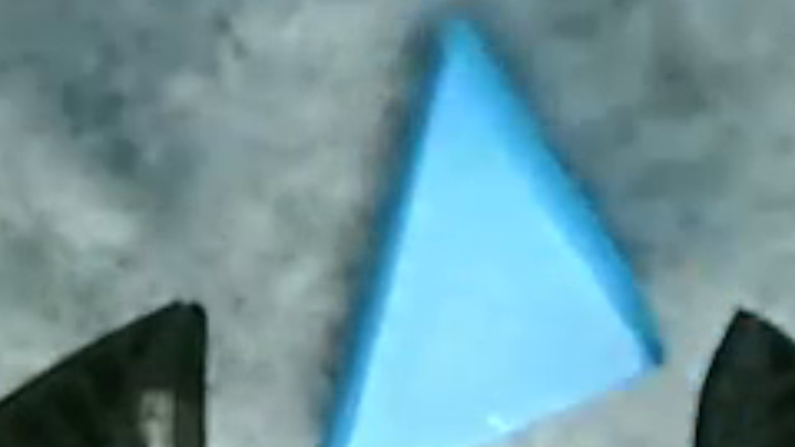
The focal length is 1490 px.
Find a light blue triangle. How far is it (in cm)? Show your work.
Location: (501, 319)
Edges: (379, 264), (657, 342)
Apparent size = √((657 - 379)² + (342 - 264)²) = 289 px
Physical size ≈ 2.4 cm
Distance = focal length · physical size / apparent size = 1490 · 2.4 / 289 = 12.4 cm
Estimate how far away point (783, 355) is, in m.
0.11
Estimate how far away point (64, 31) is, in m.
0.12
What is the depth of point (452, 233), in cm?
11.8
